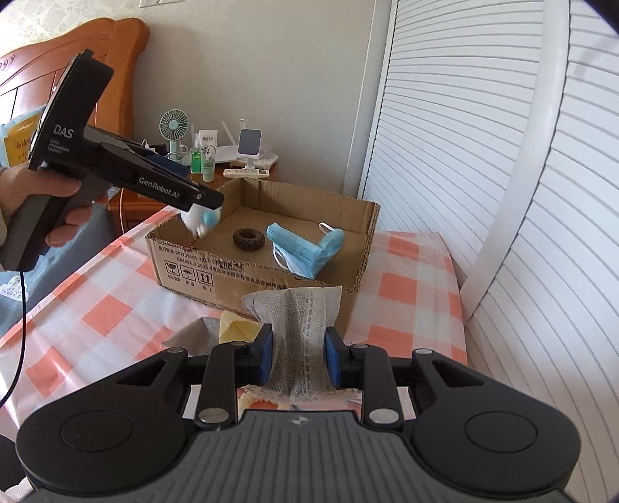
**Is the surface at (262, 165) more in the foreground than the box located at (263, 273)?**
no

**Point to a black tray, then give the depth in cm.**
I can't answer that: there isn't a black tray in the photo.

**What's the 3D distance the brown scrunchie located at (250, 240) to the surface at (304, 93) (cm)? Use a full sentence.**
The brown scrunchie located at (250, 240) and the surface at (304, 93) sit about 75.6 centimetres from each other.

